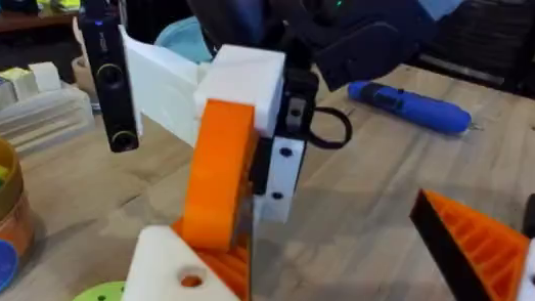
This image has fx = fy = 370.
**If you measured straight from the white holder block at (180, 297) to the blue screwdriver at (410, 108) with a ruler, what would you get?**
585 mm

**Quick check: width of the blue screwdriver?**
46 mm

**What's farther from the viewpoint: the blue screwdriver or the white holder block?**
the blue screwdriver

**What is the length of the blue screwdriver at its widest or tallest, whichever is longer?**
205 mm

